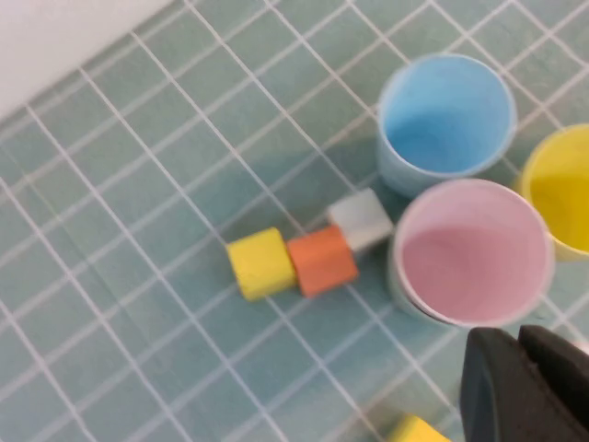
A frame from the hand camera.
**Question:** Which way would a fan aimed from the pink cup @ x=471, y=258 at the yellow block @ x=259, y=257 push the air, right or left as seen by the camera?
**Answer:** Left

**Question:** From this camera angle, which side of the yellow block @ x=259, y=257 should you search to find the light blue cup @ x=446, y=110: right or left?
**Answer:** Right

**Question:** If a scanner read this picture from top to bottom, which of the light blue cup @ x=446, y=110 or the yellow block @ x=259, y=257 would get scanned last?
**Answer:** The yellow block

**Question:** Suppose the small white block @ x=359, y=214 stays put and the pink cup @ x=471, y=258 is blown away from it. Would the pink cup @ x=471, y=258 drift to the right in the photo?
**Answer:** Yes

